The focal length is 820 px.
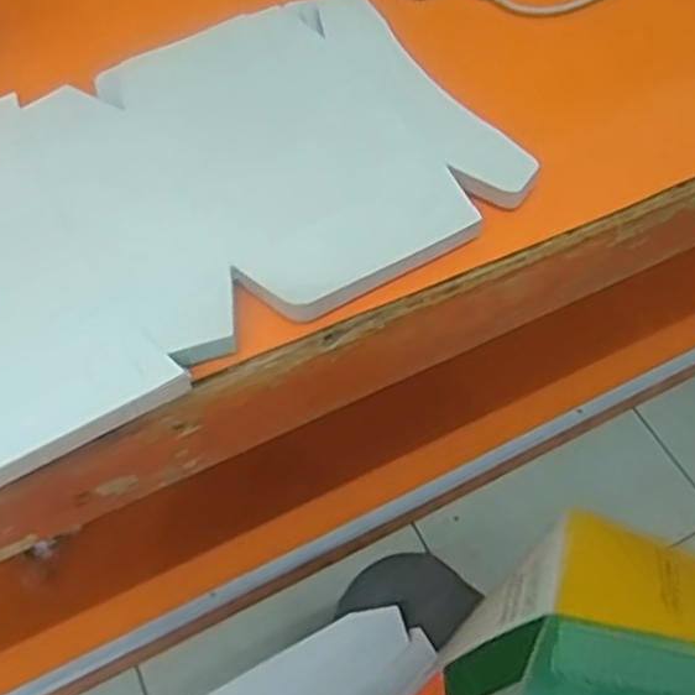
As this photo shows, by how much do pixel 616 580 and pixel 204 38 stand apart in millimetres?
324

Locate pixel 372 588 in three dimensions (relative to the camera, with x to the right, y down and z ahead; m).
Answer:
(0.021, 0.174, 0.621)

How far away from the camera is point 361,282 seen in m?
0.336

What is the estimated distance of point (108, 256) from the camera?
340 millimetres

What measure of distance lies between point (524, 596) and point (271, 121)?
0.235 metres

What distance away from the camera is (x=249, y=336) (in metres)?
0.336

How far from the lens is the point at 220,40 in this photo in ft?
1.355

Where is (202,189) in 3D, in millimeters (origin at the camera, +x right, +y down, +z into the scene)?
(-62, -70, 357)

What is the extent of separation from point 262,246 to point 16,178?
11.5cm

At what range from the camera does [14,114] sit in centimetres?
38.7

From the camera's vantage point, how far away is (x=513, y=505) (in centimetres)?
113.0

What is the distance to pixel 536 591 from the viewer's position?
0.340 m

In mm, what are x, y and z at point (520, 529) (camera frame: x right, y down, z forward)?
(238, 244, 1131)

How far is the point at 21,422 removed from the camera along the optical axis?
30.2 centimetres

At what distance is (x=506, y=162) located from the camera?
0.366 meters

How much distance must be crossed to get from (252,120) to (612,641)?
267mm
